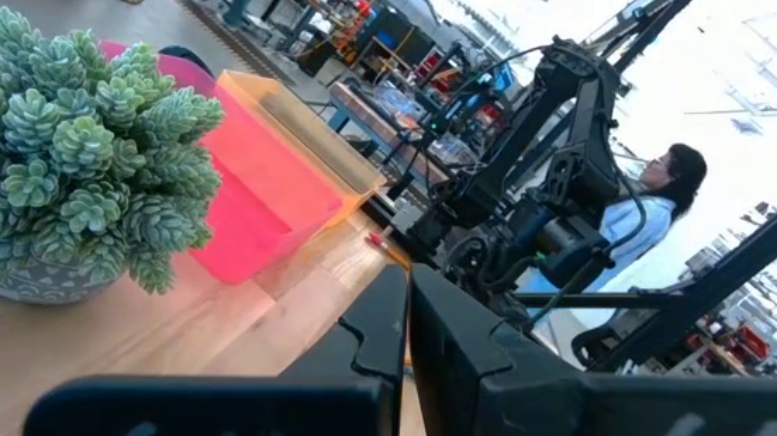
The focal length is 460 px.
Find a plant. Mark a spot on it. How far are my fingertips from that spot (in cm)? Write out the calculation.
Where the fingertips would meet: at (413, 287), depth ≈ 11.0 cm
Plant: at (66, 163), depth ≈ 18.0 cm
Ahead = object depth - fingertip depth = 18.0 - 11.0 = 7.0 cm
Right of the fingertips ≈ -13.1 cm
Down from the fingertips ≈ -3.7 cm
Straight-line distance = √(ahead² + right² + down²) = √(7.0² + (-13.1)² + (-3.7)²) = 15.3 cm
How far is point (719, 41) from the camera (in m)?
3.638
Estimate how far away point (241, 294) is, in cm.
38.0
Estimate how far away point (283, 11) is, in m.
5.168
